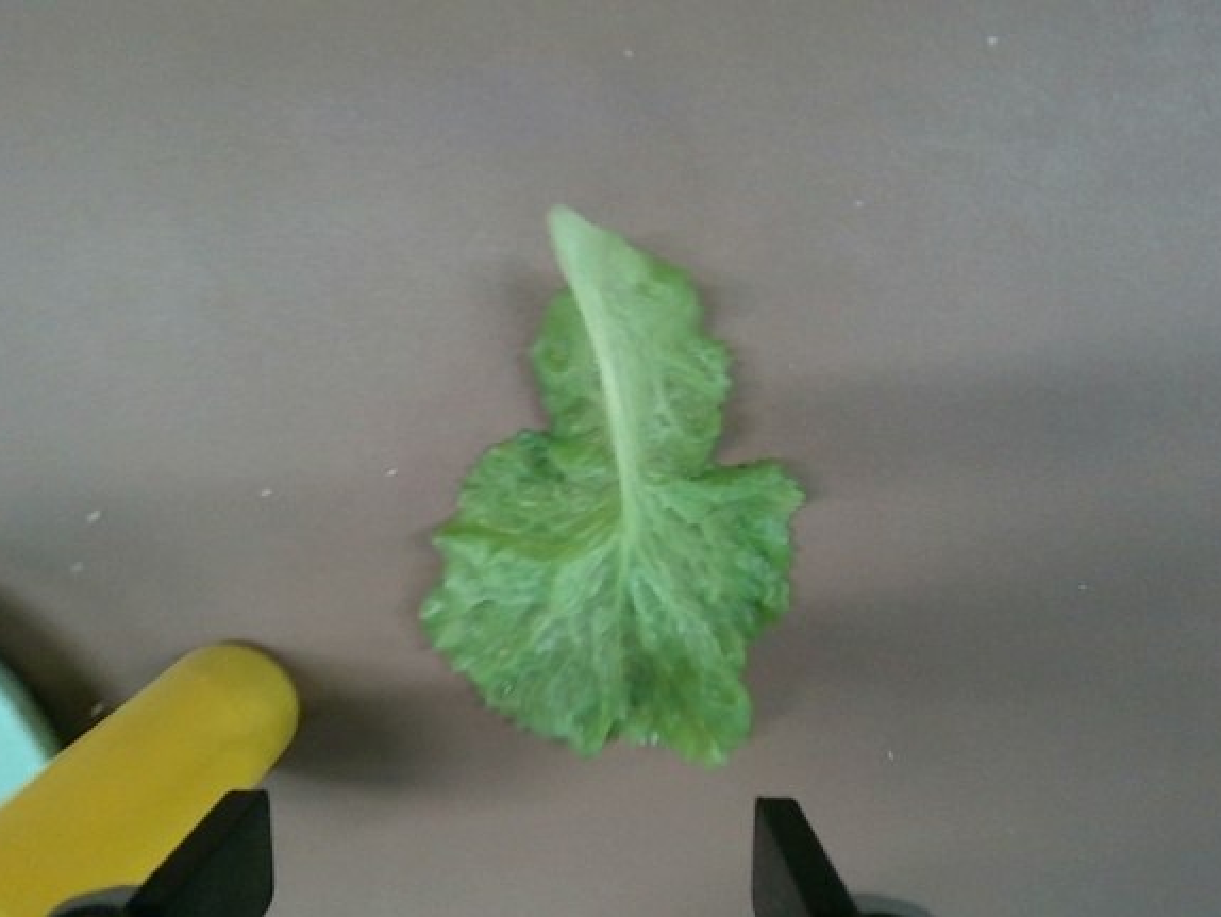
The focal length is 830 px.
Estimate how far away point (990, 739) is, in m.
0.281
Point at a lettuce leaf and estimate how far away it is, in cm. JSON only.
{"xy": [617, 564], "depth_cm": 25.6}
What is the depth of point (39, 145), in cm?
25.0
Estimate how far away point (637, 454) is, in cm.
24.3
